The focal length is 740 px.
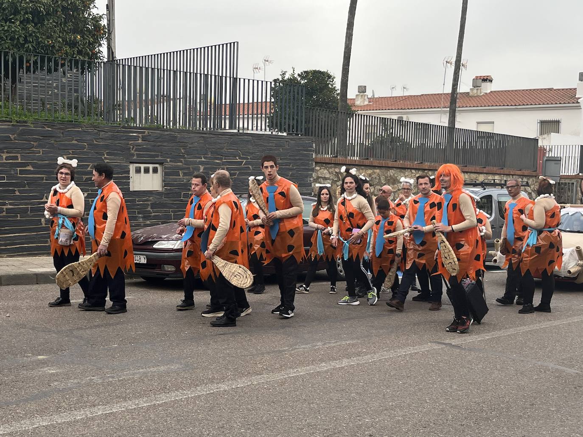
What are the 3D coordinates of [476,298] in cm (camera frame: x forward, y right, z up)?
(796, 200, -87)

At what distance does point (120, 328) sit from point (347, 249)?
132 inches

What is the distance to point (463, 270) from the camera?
310 inches

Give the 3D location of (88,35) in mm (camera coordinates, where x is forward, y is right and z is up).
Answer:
(17312, -4779, 4306)

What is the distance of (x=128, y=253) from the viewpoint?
27.9 ft

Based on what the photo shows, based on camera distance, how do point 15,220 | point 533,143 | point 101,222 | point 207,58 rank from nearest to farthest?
point 101,222, point 15,220, point 207,58, point 533,143

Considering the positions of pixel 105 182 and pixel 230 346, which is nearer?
pixel 230 346

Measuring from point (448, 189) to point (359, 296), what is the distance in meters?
2.76

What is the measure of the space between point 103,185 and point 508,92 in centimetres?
5504

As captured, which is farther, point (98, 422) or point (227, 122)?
point (227, 122)

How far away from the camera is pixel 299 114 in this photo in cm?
1925

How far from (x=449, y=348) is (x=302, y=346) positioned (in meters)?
1.42

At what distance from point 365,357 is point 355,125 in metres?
15.5

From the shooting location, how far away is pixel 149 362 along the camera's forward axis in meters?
6.12

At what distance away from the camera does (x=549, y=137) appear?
4931 cm

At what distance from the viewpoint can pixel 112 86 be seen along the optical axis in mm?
15680

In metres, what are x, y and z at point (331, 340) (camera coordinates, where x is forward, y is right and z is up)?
(7.23, 0.39, -1.20)

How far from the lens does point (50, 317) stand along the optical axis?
810 centimetres

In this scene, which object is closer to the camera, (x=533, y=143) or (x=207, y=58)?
(x=207, y=58)

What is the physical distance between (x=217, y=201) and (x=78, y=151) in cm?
790

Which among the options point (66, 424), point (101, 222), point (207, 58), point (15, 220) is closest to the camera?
point (66, 424)

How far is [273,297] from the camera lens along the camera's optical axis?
399 inches

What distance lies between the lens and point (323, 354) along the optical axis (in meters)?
6.60
